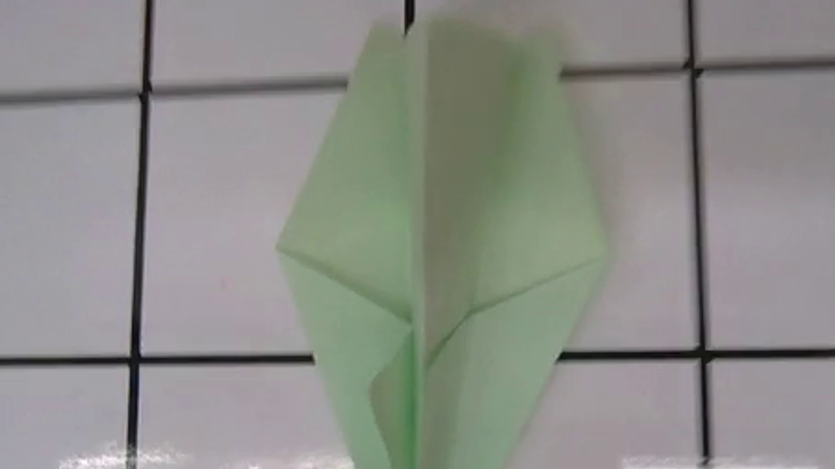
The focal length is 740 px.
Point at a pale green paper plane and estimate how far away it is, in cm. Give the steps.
Location: (442, 241)
Opposite edges: (279, 248), (550, 366)
Apparent size = sqrt((550 - 279)^2 + (366 - 248)^2) = 296 px
Physical size ≈ 10.4 cm
Distance = focal length * physical size / apparent size = 740 * 10.4 / 296 = 26.0 cm
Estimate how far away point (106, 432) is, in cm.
26.1
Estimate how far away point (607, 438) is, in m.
0.246
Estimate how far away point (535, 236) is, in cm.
25.4
